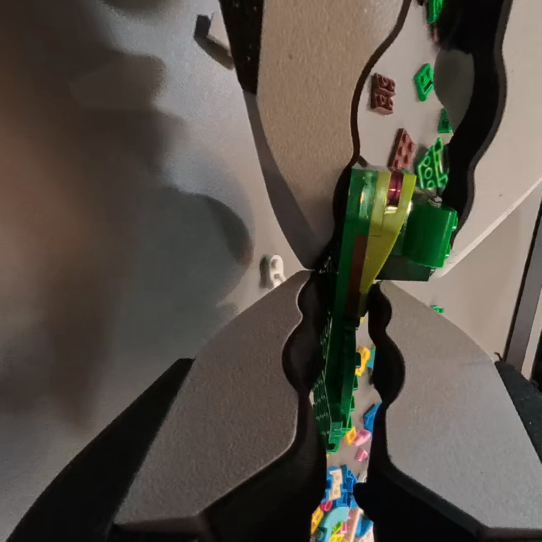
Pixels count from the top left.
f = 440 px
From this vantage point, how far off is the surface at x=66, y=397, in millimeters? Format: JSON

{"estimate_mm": 138}

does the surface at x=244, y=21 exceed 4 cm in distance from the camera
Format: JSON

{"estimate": true}

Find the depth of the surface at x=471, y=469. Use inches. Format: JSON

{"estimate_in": 2.5}

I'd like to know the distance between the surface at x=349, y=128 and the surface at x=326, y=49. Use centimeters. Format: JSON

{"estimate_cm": 1.6}

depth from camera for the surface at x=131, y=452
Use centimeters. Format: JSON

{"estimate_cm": 7.5}

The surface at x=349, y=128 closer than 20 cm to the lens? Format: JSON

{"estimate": true}

